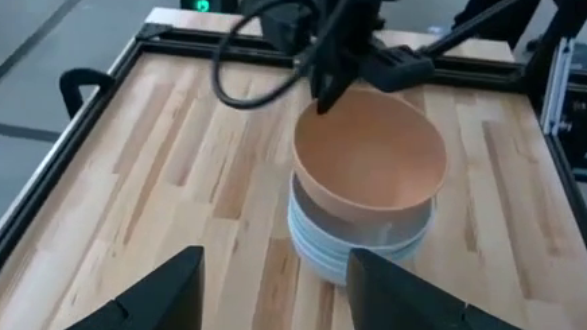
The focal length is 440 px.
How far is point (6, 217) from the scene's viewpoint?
0.529m

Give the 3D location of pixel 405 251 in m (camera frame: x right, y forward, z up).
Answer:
(0.110, 0.441, -0.086)

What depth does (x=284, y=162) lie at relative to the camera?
0.671 metres

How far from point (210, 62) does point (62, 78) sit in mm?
274

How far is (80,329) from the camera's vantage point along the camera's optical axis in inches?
2.43

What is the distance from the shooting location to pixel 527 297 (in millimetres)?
541

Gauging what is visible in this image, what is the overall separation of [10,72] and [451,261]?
2548 mm

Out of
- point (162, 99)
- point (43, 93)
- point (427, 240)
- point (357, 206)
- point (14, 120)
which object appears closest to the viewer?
point (357, 206)

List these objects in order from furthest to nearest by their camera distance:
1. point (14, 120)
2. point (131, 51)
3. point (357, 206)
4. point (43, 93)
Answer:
point (43, 93) > point (14, 120) > point (131, 51) > point (357, 206)

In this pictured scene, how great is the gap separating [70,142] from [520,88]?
2.570 ft

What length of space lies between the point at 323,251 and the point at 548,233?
35.6 cm

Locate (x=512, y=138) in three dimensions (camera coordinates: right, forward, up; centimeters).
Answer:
(35.3, 75.5, 4.2)

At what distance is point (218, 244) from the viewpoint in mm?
551

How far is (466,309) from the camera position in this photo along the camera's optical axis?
0.250 ft

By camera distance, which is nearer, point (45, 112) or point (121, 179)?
point (121, 179)

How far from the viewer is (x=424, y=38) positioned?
926mm

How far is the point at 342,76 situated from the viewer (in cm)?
40.2

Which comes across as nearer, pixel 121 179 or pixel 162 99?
pixel 121 179

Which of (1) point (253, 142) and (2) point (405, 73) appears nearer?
(2) point (405, 73)

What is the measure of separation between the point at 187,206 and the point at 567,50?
0.658m

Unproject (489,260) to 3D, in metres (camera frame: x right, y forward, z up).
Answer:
(0.246, 0.573, -0.122)

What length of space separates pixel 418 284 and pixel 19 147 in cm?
218.9

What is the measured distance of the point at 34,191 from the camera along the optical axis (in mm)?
567
